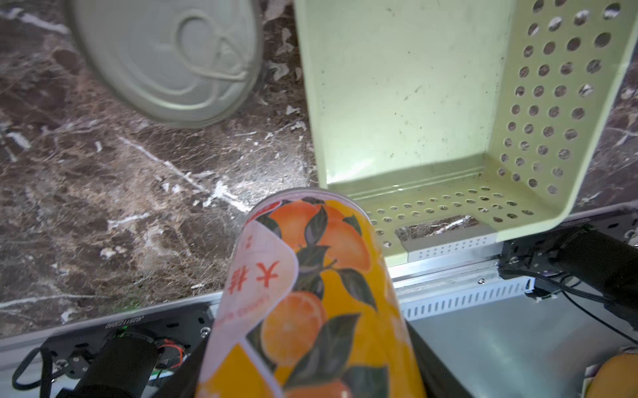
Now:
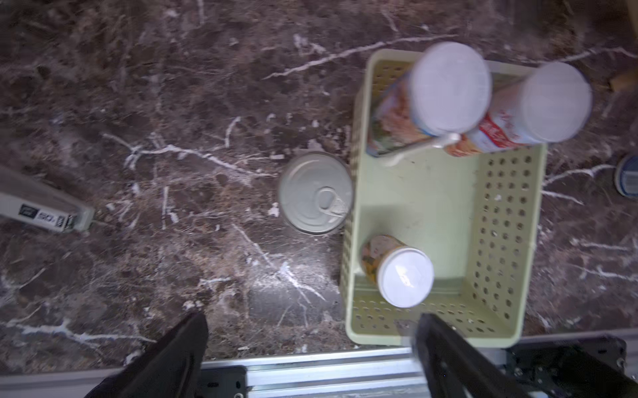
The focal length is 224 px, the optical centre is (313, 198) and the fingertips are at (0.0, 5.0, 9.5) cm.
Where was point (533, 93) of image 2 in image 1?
out of view
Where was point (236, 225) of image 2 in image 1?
[126, 139]
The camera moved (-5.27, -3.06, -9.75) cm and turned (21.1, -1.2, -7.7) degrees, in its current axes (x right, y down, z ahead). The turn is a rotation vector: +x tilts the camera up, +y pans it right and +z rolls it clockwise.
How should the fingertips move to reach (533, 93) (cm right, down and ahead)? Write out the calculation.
Match in image 1: out of view, so can't triangulate
Estimated depth ≈ 20.0 cm
Right of the camera ≈ 19.7 cm
Down from the camera ≈ -8.8 cm
Offset = (right, down, depth) - fingertips = (19.7, -8.8, 20.0) - (0.0, 5.0, 9.5) = (19.7, -13.8, 10.5) cm
Between the fingers? no
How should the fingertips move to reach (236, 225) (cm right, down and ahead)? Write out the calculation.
Match in image 1: (126, 139)
Lens distortion: small
With the camera's turn undone = (126, 139) rotated by (-21.1, 1.2, 7.7) degrees = (146, 200)
Parallax in x = 146 - 236 = -90 px
Pixels from centre = 146 - 313 = -167 px
Depth = (focal length · move right - pixels from centre · move ahead) / parallax = (224 · (-5.27) - (-167) · (-9.75)) / (-90) = (-1180.48 - 1628.25) / (-90) = -2808.73 / (-90) = 31.2 cm
Right of the camera ≈ -10.8 cm
Down from the camera ≈ 3.6 cm
Offset = (right, down, depth) - fingertips = (-10.8, 3.6, 31.2) - (0.0, 5.0, 9.5) = (-10.8, -1.4, 21.7) cm
Between the fingers? no
